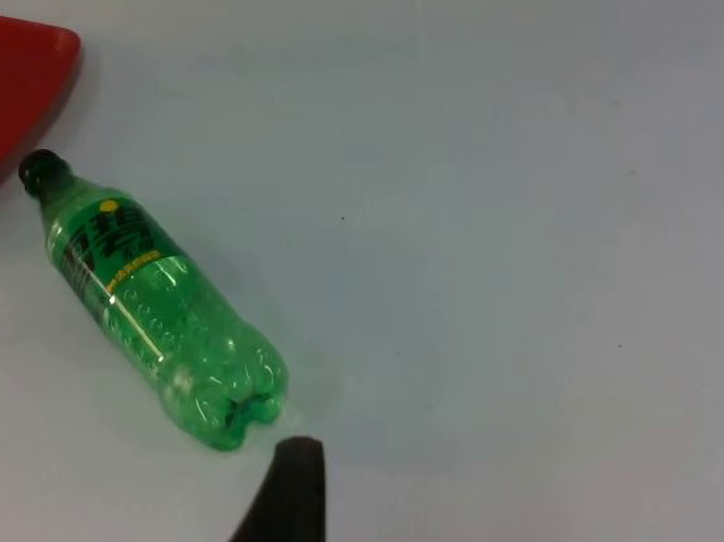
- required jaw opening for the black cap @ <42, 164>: 1.1 inches
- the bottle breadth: 2.4 inches
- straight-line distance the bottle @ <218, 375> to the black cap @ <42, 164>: 8.2 inches
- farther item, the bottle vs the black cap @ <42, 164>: The black cap
